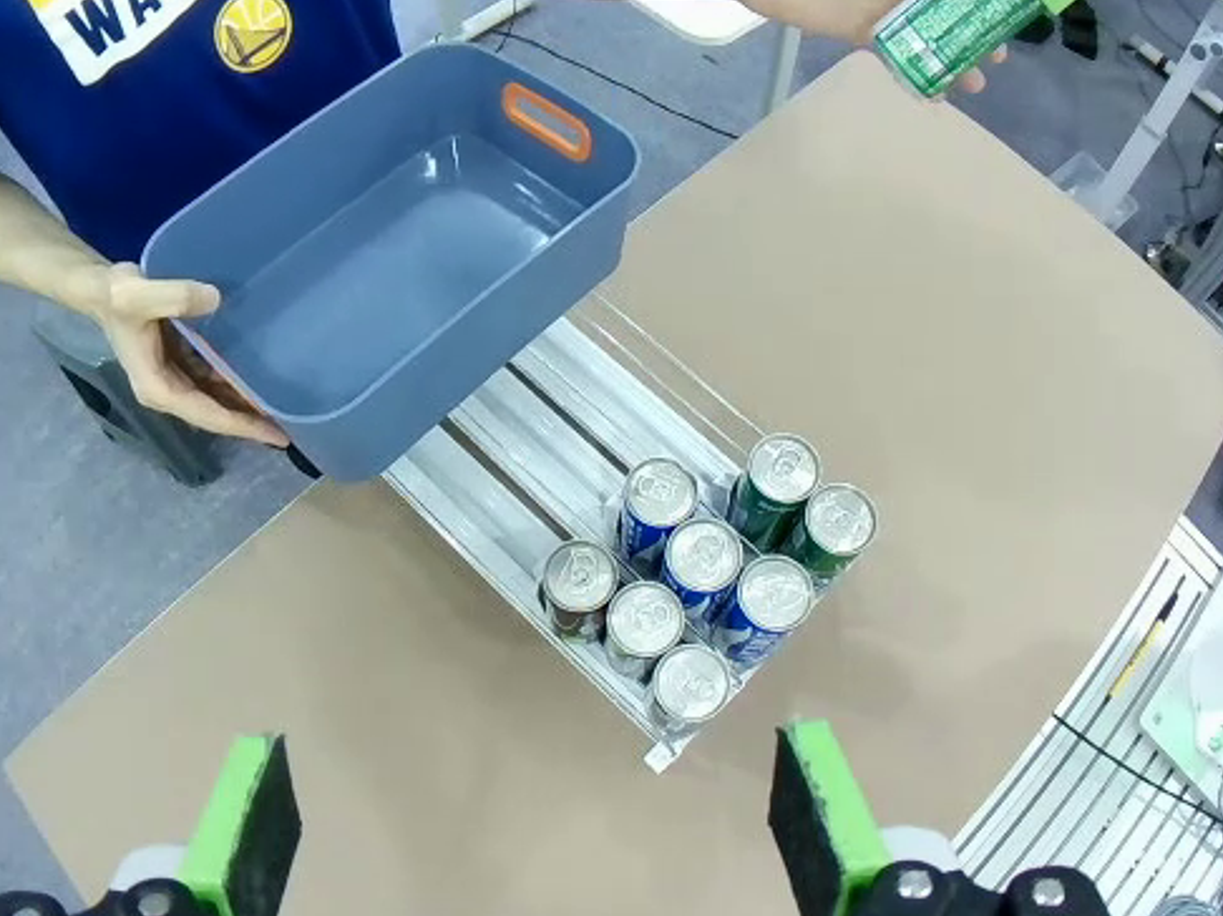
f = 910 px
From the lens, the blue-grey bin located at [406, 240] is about 65 cm away.
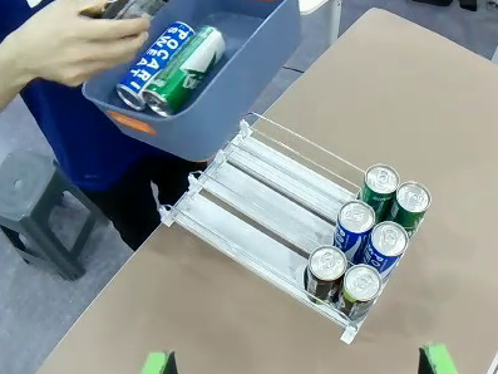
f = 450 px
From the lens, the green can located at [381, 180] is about 65 cm away.
